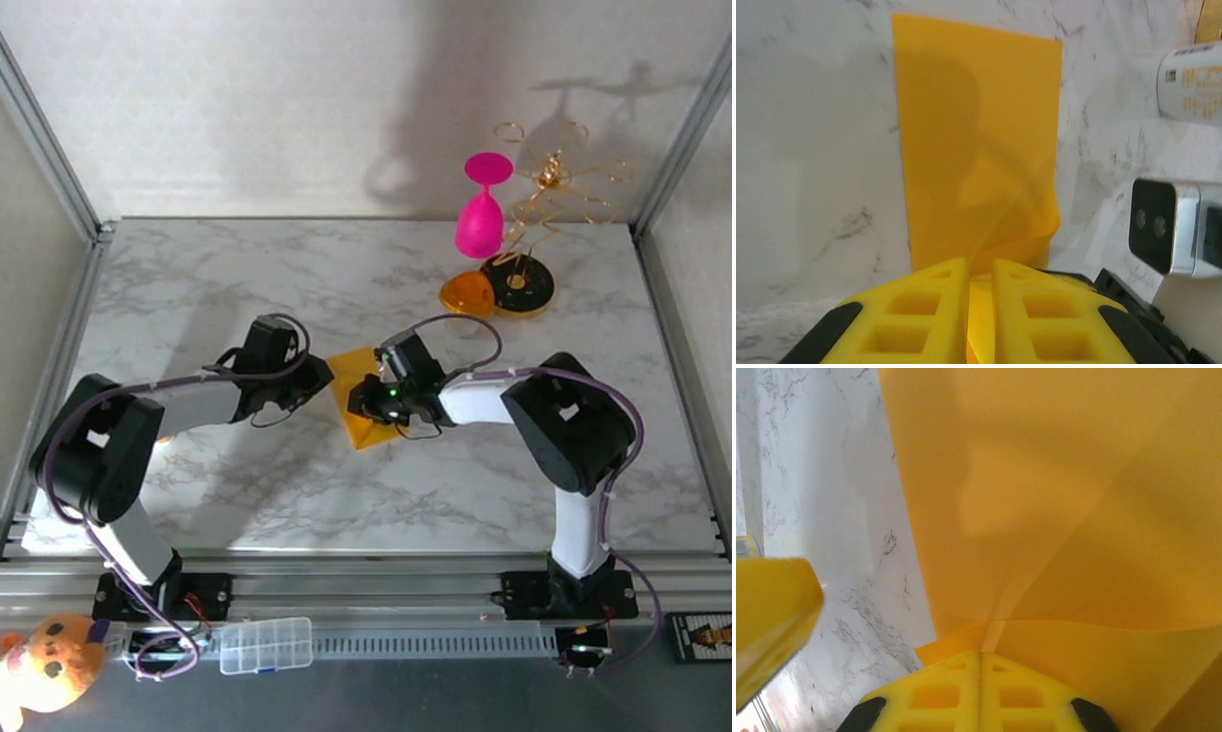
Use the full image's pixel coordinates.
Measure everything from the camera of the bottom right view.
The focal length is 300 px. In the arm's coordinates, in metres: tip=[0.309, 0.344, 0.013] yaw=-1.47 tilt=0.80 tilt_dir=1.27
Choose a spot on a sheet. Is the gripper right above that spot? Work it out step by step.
Sheet: at (1055, 481)
Spot straight below the gripper: (985, 665)
Gap right in the picture ≈ 0.024 m
Gap up in the picture ≈ 0.056 m
Picture right, in the arm's axes = (cos(yaw), sin(yaw)) = (cos(-1.47), sin(-1.47)) = (0.101, -0.995)
Picture up, in the arm's axes = (-sin(yaw), cos(yaw)) = (0.995, 0.101)
Move = gap right · picture right + gap up · picture up = 0.024 · (0.101, -0.995) + 0.056 · (0.995, 0.101) = (0.058, -0.018) m
Target = tip + move = (0.309, 0.344) + (0.058, -0.018) = (0.367, 0.326) m
Length of the move = √(0.058² + (-0.018)²) = 0.061 m
Lined up (within 0.02 m)? 0.061 ≥ 0.02, so no
